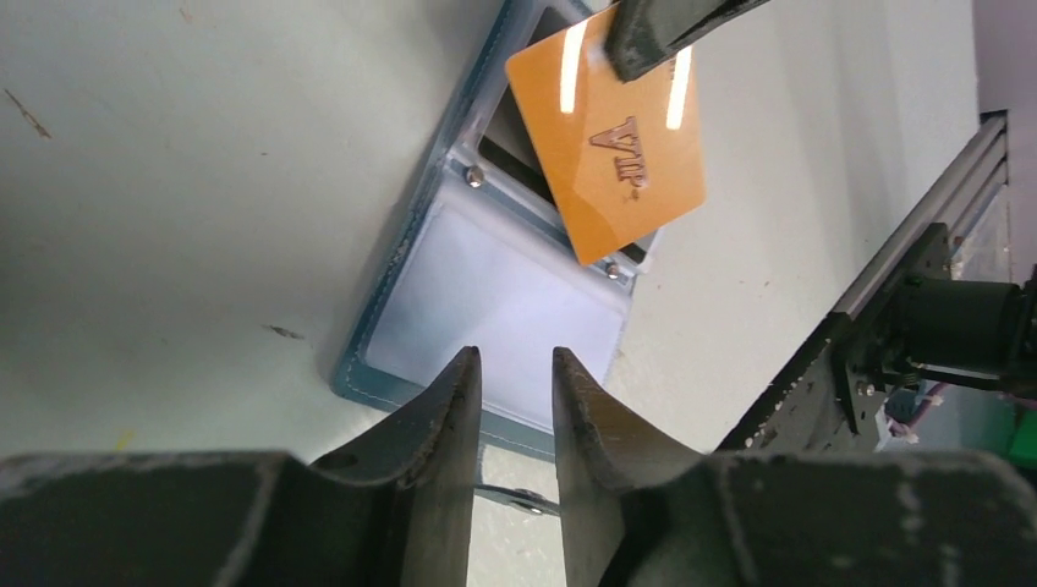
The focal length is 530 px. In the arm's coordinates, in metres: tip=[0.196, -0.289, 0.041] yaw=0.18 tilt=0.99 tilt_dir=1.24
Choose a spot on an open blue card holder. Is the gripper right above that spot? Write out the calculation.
Open blue card holder: pixel (489, 294)
Where the gripper would land: (456, 343)
Offset right in the image ≈ 0.007 m
Offset up in the image ≈ 0.017 m
Image right, in the arm's axes = (cos(yaw), sin(yaw)) = (cos(0.18), sin(0.18)) = (0.984, 0.179)
Image up, in the arm's axes = (-sin(yaw), cos(yaw)) = (-0.179, 0.984)
Move = offset right × image right + offset up × image up = 0.007 × (0.984, 0.179) + 0.017 × (-0.179, 0.984) = (0.004, 0.018) m
New position = tip + move = (0.196, -0.289) + (0.004, 0.018) = (0.200, -0.271) m
Length of the move = √(0.004² + 0.018²) = 0.018 m
Lined up (within 0.02 m)? 0.018 < 0.02, so yes
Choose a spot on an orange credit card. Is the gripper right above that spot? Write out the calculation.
Orange credit card: pixel (612, 147)
Where the gripper would land: (456, 343)
Offset right in the image ≈ 0.039 m
Offset up in the image ≈ 0.063 m
Image right, in the arm's axes = (cos(yaw), sin(yaw)) = (cos(0.18), sin(0.18)) = (0.984, 0.179)
Image up, in the arm's axes = (-sin(yaw), cos(yaw)) = (-0.179, 0.984)
Move = offset right × image right + offset up × image up = 0.039 × (0.984, 0.179) + 0.063 × (-0.179, 0.984) = (0.027, 0.069) m
New position = tip + move = (0.196, -0.289) + (0.027, 0.069) = (0.223, -0.220) m
Length of the move = √(0.027² + 0.069²) = 0.074 m
Lined up (within 0.02 m)? 0.074 ≥ 0.02, so no
